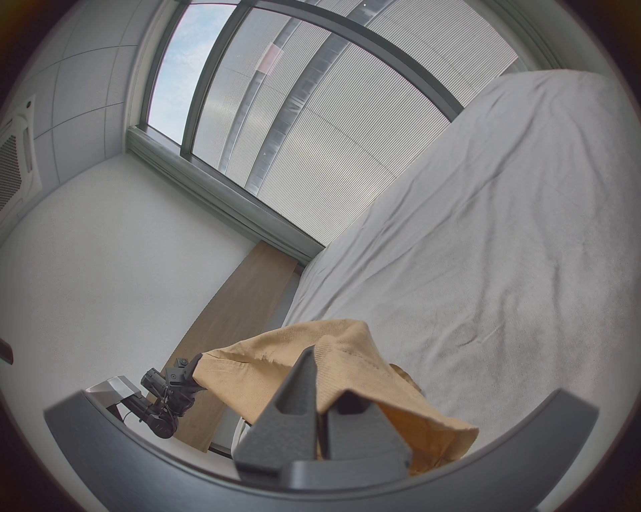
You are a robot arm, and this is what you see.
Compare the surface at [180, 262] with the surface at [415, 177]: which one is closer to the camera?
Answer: surface at [415, 177]
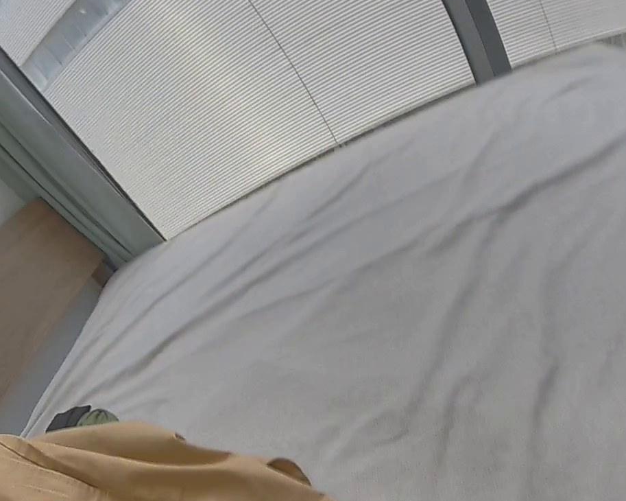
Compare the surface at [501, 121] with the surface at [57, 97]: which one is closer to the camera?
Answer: surface at [501, 121]
